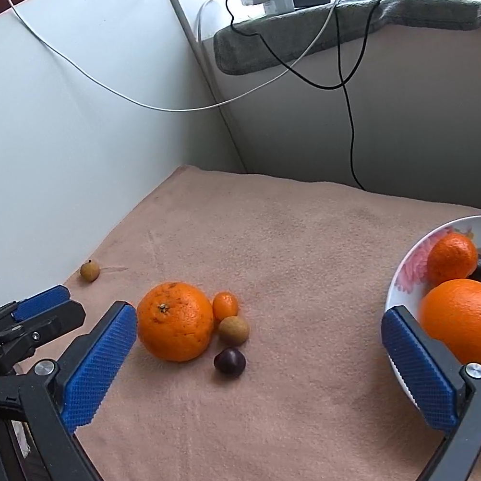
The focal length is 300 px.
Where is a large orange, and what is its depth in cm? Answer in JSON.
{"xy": [176, 320], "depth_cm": 22.3}
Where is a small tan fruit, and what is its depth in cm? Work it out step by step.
Position in the image: (232, 329)
Edges: (218, 330), (249, 330)
Size in the image = 249 - 218 = 31 px
Actual size ≈ 2.6 cm
Distance from the camera = focal length × actual size / size in the image = 300 × 2.6 / 31 = 25.2 cm
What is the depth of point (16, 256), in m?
0.301
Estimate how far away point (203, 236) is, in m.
0.358
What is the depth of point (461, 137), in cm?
32.1
